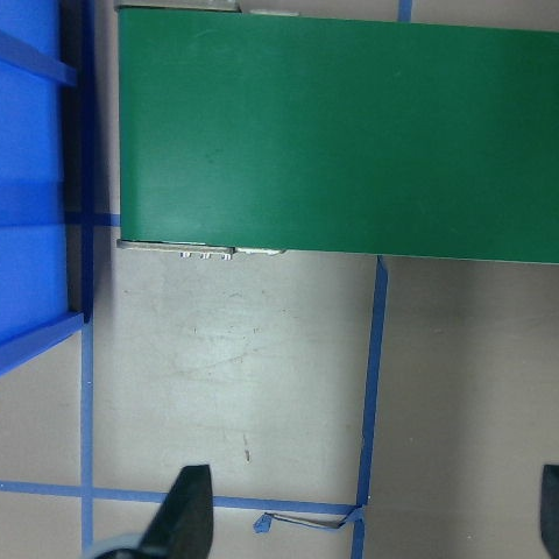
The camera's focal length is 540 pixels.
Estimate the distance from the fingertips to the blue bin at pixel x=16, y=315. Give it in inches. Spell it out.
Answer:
Twelve inches.
